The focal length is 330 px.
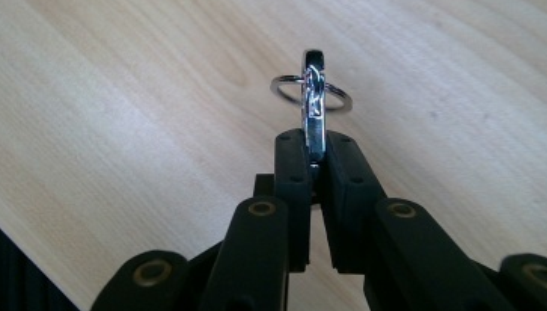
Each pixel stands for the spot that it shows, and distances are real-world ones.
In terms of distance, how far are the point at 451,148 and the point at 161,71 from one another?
139mm

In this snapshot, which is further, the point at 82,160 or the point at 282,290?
the point at 82,160

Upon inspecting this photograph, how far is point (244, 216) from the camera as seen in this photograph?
0.236ft

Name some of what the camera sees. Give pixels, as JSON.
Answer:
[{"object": "key ring", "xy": [312, 95]}]

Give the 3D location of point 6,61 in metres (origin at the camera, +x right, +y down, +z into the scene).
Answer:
(-0.134, -0.048, 0.167)

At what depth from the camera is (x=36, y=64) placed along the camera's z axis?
0.166 metres

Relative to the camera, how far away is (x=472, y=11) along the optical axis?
0.465ft

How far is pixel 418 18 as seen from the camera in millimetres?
144

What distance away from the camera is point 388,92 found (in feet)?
0.479

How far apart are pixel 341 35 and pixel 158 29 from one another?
0.087 m

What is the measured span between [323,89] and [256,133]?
2.62 inches

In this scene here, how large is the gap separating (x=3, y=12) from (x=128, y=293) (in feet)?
0.608

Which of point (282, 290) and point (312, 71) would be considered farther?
point (312, 71)

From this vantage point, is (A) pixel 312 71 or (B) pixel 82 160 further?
(B) pixel 82 160

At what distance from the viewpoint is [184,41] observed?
157 mm

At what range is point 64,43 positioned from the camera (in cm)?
16.4

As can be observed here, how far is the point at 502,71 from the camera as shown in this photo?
140mm

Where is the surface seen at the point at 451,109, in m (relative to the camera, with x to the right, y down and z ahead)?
(0.080, -0.021, 0.143)
